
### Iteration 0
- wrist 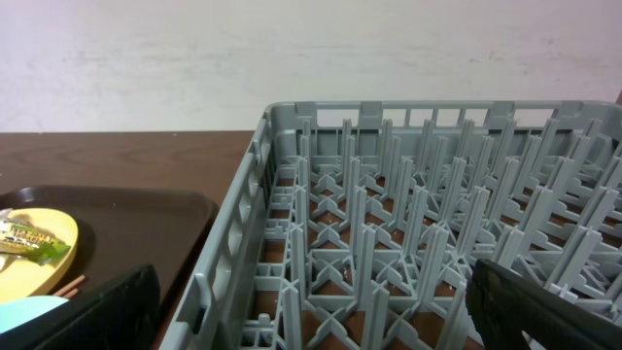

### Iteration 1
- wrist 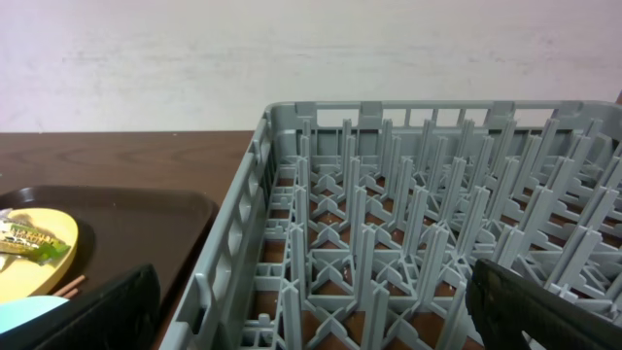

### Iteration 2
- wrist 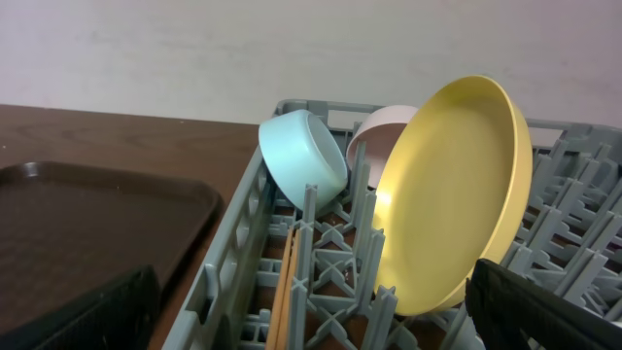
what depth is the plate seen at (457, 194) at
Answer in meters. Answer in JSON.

{"value_m": 0.24}

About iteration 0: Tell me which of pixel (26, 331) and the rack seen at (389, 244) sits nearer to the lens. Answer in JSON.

{"value": "pixel (26, 331)"}

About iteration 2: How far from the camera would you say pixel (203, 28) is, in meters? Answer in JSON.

{"value_m": 0.53}

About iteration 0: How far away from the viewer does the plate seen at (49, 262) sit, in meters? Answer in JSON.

{"value_m": 0.31}

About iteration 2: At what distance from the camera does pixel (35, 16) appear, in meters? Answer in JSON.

{"value_m": 0.54}

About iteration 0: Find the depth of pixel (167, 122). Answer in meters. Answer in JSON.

{"value_m": 0.61}

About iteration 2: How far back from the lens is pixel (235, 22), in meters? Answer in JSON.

{"value_m": 0.53}

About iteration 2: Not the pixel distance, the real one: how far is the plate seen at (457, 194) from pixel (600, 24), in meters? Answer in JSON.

{"value_m": 0.52}

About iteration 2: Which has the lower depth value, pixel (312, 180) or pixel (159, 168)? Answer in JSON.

{"value": "pixel (312, 180)"}

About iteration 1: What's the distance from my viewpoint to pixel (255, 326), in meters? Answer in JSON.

{"value_m": 0.25}

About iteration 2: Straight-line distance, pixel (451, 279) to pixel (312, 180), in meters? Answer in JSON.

{"value_m": 0.15}

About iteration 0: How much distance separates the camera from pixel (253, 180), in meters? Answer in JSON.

{"value_m": 0.33}

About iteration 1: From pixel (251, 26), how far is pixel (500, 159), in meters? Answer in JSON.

{"value_m": 0.44}

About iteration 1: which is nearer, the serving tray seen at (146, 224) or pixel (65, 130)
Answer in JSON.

{"value": "serving tray seen at (146, 224)"}

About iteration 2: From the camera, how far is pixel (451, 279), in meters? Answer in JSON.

{"value_m": 0.20}

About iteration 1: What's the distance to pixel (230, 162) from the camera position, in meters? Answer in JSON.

{"value_m": 0.51}

